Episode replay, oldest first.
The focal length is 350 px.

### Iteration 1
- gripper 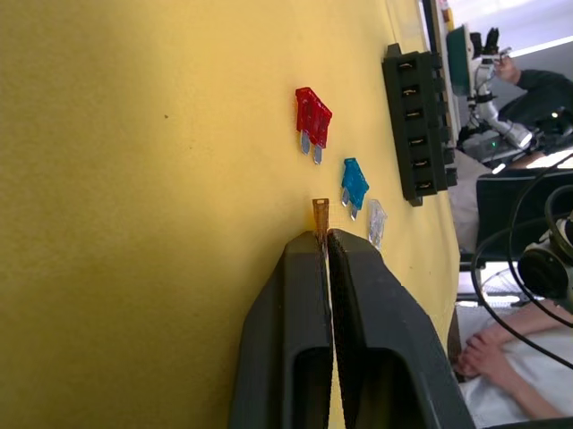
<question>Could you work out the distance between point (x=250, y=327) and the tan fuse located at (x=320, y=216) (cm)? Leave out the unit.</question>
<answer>4.1</answer>
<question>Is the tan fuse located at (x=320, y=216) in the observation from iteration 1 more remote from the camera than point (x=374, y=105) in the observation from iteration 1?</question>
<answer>No</answer>

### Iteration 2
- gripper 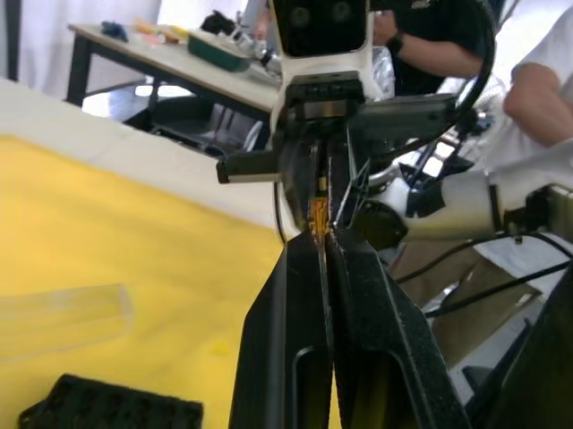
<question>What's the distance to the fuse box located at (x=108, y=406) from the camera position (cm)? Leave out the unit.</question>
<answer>20.0</answer>

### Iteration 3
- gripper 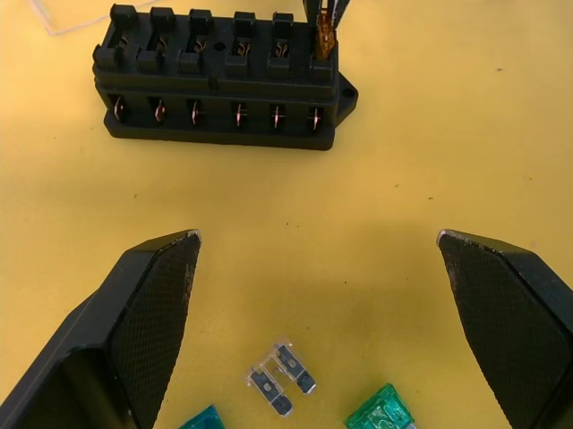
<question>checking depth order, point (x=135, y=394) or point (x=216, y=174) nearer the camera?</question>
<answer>point (x=135, y=394)</answer>
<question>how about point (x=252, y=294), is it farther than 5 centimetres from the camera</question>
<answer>Yes</answer>
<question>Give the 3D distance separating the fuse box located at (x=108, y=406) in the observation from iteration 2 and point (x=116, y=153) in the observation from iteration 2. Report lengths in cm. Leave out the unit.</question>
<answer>44.3</answer>

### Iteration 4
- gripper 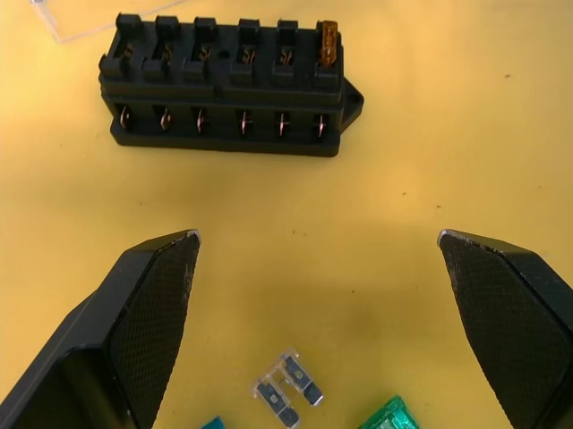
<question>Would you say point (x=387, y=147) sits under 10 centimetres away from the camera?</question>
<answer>No</answer>
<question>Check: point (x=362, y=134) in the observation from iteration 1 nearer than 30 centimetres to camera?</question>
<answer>Yes</answer>
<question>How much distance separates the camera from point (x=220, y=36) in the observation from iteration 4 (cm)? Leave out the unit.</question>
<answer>12.9</answer>
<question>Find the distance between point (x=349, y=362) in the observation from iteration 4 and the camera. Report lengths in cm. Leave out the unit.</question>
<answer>10.7</answer>
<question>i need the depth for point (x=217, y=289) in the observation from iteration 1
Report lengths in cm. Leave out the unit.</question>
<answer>6.8</answer>
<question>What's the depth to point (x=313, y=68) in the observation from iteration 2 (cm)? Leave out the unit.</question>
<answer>18.4</answer>
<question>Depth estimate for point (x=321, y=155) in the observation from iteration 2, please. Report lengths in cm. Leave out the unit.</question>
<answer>15.7</answer>
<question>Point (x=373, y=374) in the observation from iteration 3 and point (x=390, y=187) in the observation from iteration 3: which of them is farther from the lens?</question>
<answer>point (x=390, y=187) in the observation from iteration 3</answer>
